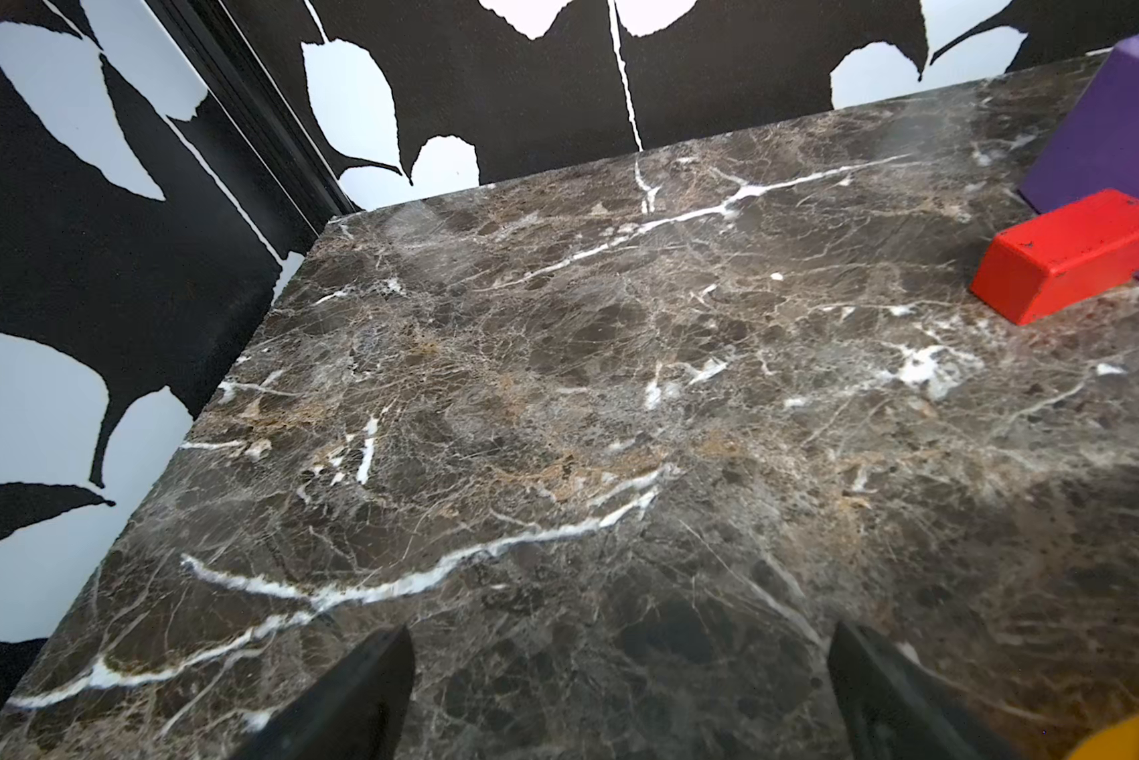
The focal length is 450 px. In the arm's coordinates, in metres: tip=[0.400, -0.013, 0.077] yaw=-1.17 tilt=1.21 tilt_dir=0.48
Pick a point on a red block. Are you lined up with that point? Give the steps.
Red block: pixel (1073, 252)
Going straight down, the gripper lands at: (653, 705)
Offset right in the picture: about 0.179 m
Offset up in the picture: about 0.131 m
Picture right, in the arm's axes = (cos(yaw), sin(yaw)) = (cos(-1.17), sin(-1.17)) = (0.390, -0.921)
Picture up, in the arm's axes = (-sin(yaw), cos(yaw)) = (0.921, 0.390)
Move = offset right * picture right + offset up * picture up = 0.179 * (0.390, -0.921) + 0.131 * (0.921, 0.390) = (0.190, -0.114) m
New position = tip + move = (0.400, -0.013) + (0.190, -0.114) = (0.590, -0.127) m
Length of the move = sqrt(0.190^2 + (-0.114)^2) = 0.222 m
Lined up (within 0.02 m)? 0.222 >= 0.02, so no
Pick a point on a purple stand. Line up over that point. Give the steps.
Purple stand: pixel (1135, 121)
Going straight down, the gripper lands at: (653, 705)
Offset right in the picture: about 0.222 m
Offset up in the picture: about 0.178 m
Picture right, in the arm's axes = (cos(yaw), sin(yaw)) = (cos(-1.17), sin(-1.17)) = (0.390, -0.921)
Picture up, in the arm's axes = (-sin(yaw), cos(yaw)) = (0.921, 0.390)
Move = offset right * picture right + offset up * picture up = 0.222 * (0.390, -0.921) + 0.178 * (0.921, 0.390) = (0.251, -0.135) m
New position = tip + move = (0.400, -0.013) + (0.251, -0.135) = (0.651, -0.148) m
Length of the move = sqrt(0.251^2 + (-0.135)^2) = 0.285 m
Lined up before the move (within 0.02 m)? 0.285 >= 0.02, so no
